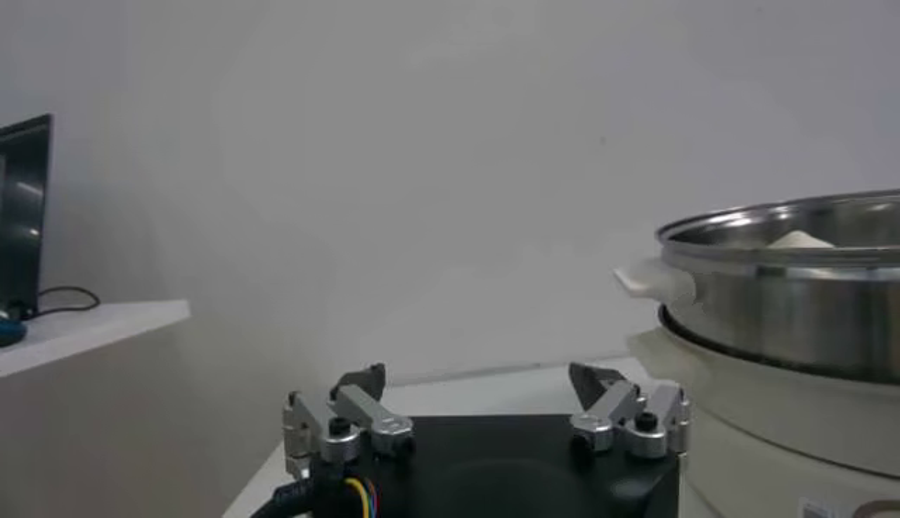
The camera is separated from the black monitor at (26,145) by 60.0 cm.
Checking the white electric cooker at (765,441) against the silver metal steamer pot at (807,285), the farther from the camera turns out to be the white electric cooker.
